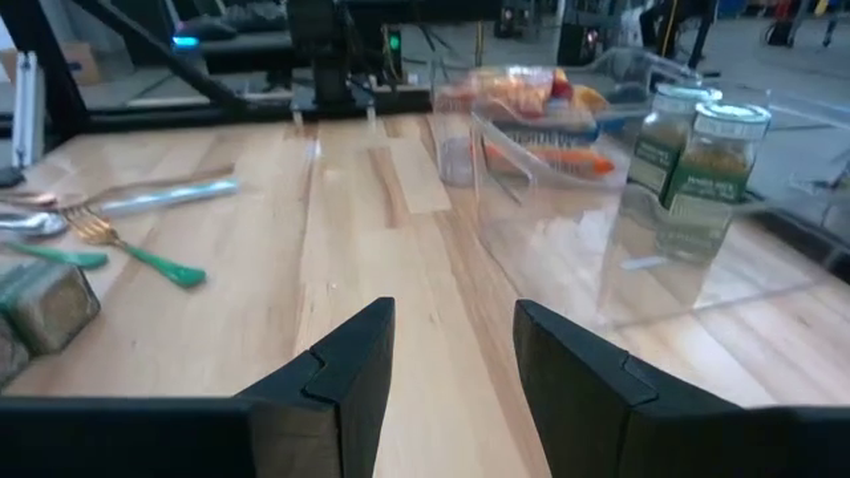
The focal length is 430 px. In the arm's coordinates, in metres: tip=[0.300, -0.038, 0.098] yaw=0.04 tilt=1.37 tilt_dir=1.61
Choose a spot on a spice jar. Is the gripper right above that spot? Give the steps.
Spice jar: at (712, 171)
Going straight down, the gripper lands: below the image
Gap right in the image: about 0.178 m
Gap up in the image: about 0.176 m
Image right, in the arm's axes = (cos(yaw), sin(yaw)) = (cos(0.04), sin(0.04)) = (0.999, 0.040)
Image up, in the arm's axes = (-sin(yaw), cos(yaw)) = (-0.040, 0.999)
Move = gap right * image right + gap up * image up = 0.178 * (0.999, 0.040) + 0.176 * (-0.040, 0.999) = (0.171, 0.183) m
New position = tip + move = (0.300, -0.038) + (0.171, 0.183) = (0.471, 0.145) m
Distance to move = sqrt(0.171^2 + 0.183^2) = 0.250 m
Lined up (within 0.02 m)? 0.250 >= 0.02, so no
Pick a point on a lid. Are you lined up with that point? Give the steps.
Lid: at (727, 120)
Going straight down, the gripper lands: below the image
Gap right in the image: about 0.178 m
Gap up in the image: about 0.180 m
Image right, in the arm's axes = (cos(yaw), sin(yaw)) = (cos(0.04), sin(0.04)) = (0.999, 0.040)
Image up, in the arm's axes = (-sin(yaw), cos(yaw)) = (-0.040, 0.999)
Move = gap right * image right + gap up * image up = 0.178 * (0.999, 0.040) + 0.180 * (-0.040, 0.999) = (0.171, 0.187) m
New position = tip + move = (0.300, -0.038) + (0.171, 0.187) = (0.471, 0.149) m
Distance to move = sqrt(0.171^2 + 0.187^2) = 0.253 m
Lined up (within 0.02 m)? 0.253 >= 0.02, so no
